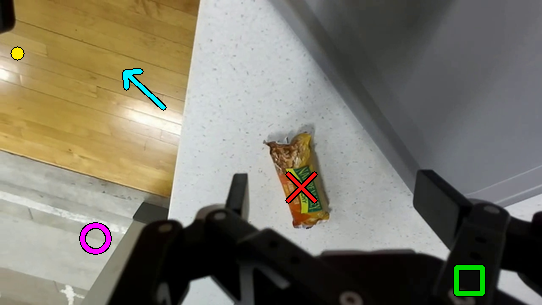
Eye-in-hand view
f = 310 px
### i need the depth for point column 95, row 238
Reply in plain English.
Around 185.5 centimeters.

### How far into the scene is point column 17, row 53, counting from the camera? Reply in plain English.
It's roughly 123.6 centimeters from the lens.

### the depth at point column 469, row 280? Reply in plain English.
I'd say 7.4 centimeters.

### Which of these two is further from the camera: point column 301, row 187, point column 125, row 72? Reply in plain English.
Looks like point column 125, row 72.

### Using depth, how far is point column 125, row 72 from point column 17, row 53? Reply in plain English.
Just about 43.4 centimeters.

